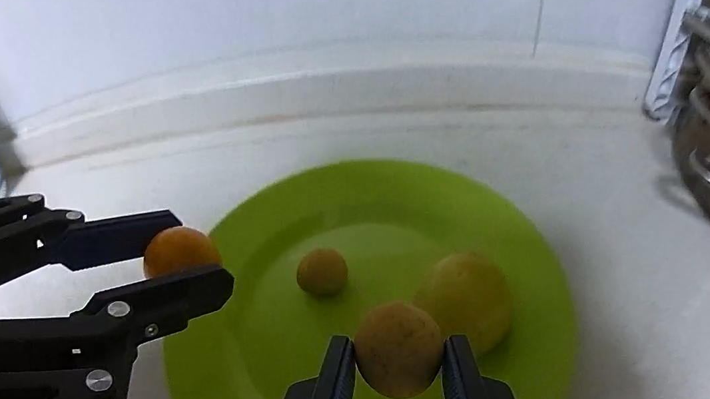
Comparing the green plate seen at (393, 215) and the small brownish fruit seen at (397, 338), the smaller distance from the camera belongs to the small brownish fruit.
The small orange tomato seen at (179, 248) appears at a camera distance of 14 centimetres.
